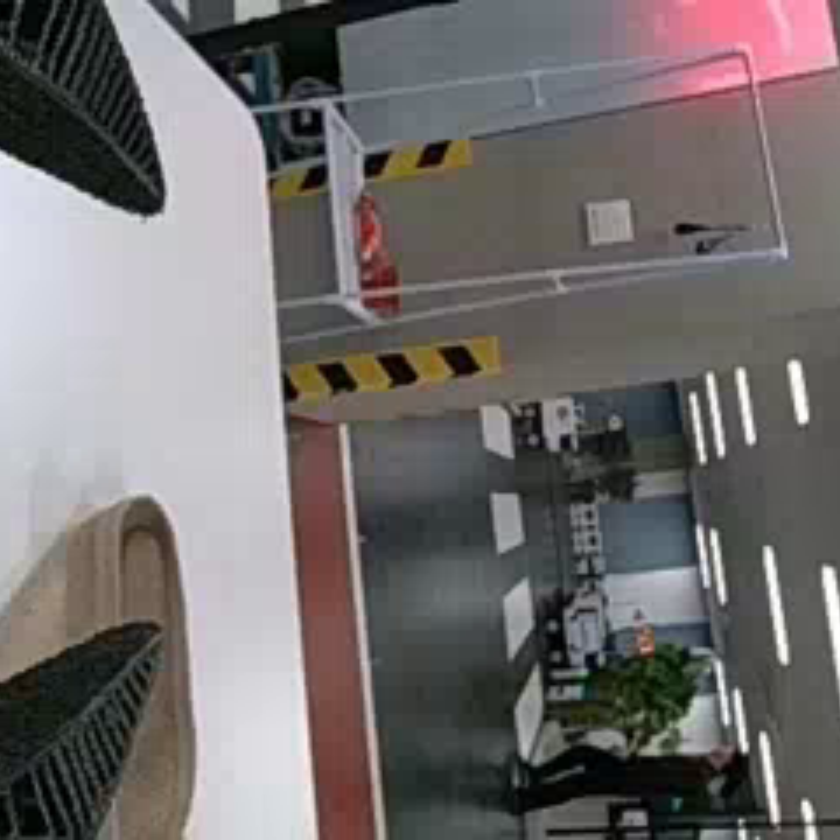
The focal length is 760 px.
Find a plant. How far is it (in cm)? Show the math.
Pixel: (645, 687)
Opposite edges: (603, 722), (694, 686)
Apparent size = sqrt((694 - 603)**2 + (722 - 686)**2) = 98 px
Physical size ~ 115.4 cm
Depth = focal length * physical size / apparent size = 760 * 115.4 / 98 = 894.9 cm
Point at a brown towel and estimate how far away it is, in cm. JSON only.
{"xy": [103, 582], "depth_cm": 36.6}
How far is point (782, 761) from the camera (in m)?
8.150
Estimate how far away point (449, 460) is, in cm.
537.5
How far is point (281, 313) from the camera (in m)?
2.330
